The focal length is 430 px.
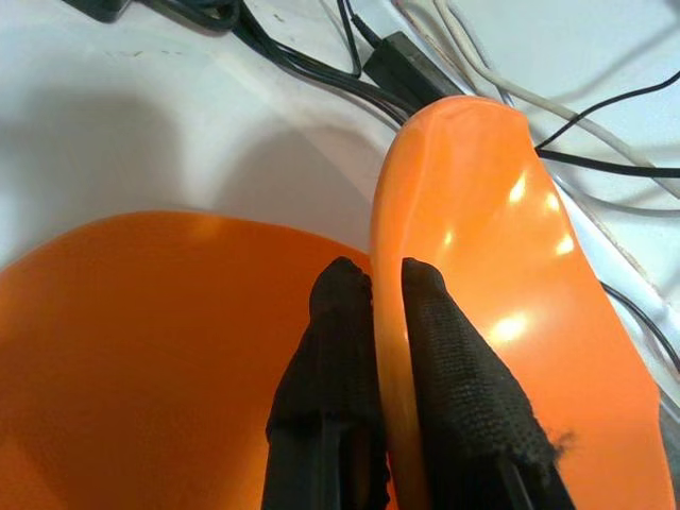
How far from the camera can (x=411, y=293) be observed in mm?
73

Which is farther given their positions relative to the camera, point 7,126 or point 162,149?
point 162,149

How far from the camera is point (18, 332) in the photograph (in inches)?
4.58

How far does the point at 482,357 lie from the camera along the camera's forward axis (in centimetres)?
6.3

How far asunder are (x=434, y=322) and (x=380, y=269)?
0.01 m

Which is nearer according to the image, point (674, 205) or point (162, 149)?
point (162, 149)

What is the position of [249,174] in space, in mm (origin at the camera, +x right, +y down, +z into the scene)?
(-45, -42, 209)

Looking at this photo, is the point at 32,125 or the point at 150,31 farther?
the point at 150,31

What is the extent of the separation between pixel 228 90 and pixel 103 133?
0.08 m

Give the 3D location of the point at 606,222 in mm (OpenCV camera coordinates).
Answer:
(250, -37, 401)

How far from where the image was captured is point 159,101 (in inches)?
7.74

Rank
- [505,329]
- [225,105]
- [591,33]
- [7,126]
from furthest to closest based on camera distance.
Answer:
[591,33]
[225,105]
[505,329]
[7,126]

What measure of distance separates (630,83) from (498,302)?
0.29 metres

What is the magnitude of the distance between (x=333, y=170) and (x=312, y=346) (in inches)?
7.73

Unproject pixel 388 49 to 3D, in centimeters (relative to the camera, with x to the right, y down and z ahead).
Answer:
(3.8, -17.0, 33.9)

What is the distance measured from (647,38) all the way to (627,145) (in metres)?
0.08

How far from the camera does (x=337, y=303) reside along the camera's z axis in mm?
75

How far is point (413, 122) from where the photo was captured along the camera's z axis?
100 millimetres

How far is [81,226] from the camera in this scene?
0.14 metres

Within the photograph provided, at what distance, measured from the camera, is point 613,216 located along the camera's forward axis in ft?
1.30

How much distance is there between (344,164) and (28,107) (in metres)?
0.16

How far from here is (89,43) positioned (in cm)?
18.7

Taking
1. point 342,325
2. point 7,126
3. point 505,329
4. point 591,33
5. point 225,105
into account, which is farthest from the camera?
point 591,33
